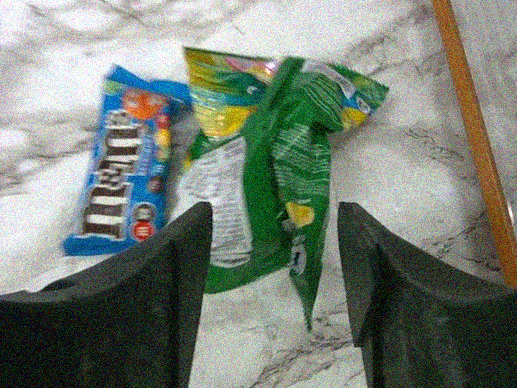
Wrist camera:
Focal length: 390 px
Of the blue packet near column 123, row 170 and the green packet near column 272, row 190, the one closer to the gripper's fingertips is the green packet.
